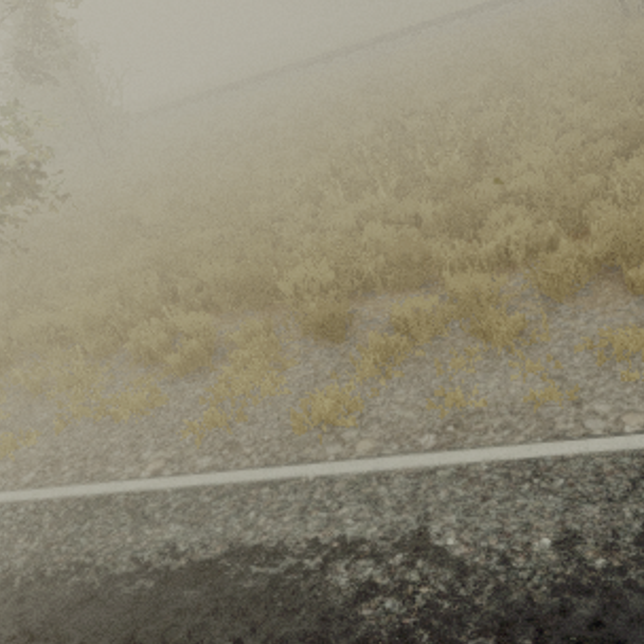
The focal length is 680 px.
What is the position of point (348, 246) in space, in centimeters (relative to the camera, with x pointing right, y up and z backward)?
(30, 88, -819)

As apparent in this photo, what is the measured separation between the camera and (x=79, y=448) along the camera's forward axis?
6.86 metres

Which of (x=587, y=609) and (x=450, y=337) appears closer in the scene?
(x=587, y=609)

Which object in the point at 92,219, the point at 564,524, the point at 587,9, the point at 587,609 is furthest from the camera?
the point at 587,9

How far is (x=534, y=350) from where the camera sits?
240 inches

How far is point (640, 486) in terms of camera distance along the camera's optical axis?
4.10 m

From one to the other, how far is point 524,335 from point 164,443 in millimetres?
3564

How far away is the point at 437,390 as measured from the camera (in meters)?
5.85

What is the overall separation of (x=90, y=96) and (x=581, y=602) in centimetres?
2605

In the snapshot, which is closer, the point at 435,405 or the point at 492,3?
the point at 435,405

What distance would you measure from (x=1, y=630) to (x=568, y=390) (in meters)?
4.52

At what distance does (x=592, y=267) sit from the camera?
277 inches

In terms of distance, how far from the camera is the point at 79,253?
538 inches

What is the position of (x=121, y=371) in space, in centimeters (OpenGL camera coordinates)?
(-249, -63, -828)

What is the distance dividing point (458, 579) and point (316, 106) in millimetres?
19717

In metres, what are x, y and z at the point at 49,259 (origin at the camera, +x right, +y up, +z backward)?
(-5.56, 1.24, -13.69)

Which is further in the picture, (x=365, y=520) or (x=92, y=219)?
(x=92, y=219)

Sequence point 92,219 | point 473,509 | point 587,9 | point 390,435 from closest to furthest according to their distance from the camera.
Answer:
point 473,509 < point 390,435 < point 92,219 < point 587,9

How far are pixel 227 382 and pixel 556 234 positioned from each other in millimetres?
4127

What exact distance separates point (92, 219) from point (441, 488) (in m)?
14.1

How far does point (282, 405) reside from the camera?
21.2ft

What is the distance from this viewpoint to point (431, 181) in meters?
10.9
